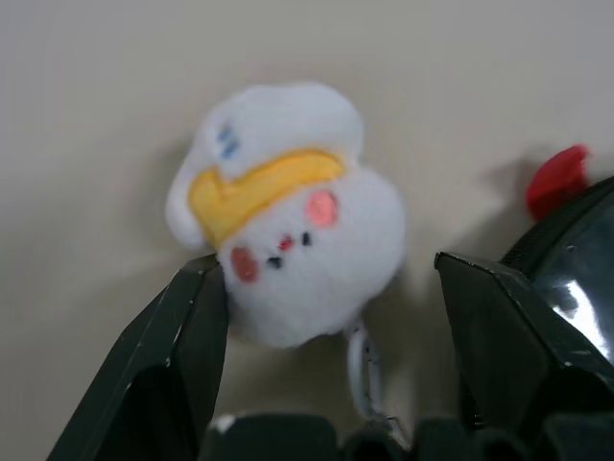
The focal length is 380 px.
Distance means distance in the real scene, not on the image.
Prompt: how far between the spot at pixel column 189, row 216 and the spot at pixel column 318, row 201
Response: 0.034 m

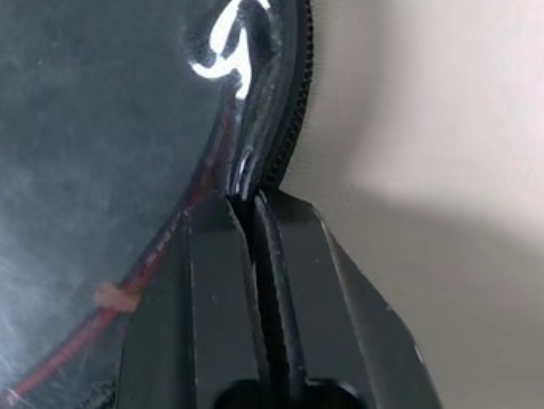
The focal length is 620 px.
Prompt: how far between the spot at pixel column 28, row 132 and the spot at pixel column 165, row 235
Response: 0.034 m

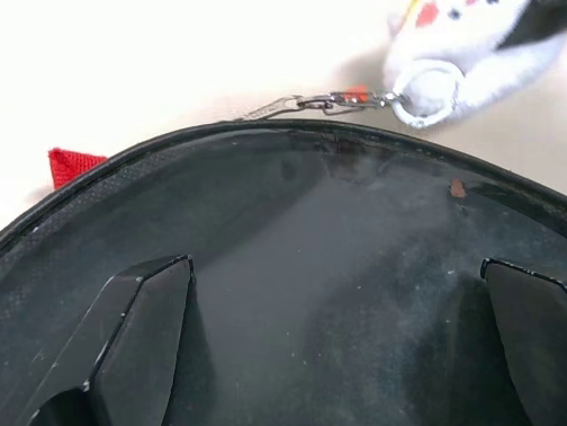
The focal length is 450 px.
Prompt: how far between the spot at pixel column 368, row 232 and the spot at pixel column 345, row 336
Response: 0.029 m

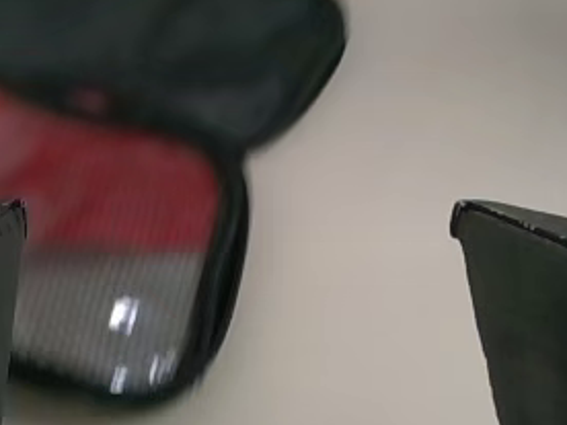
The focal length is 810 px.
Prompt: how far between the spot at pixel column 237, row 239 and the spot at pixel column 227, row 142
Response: 0.049 m

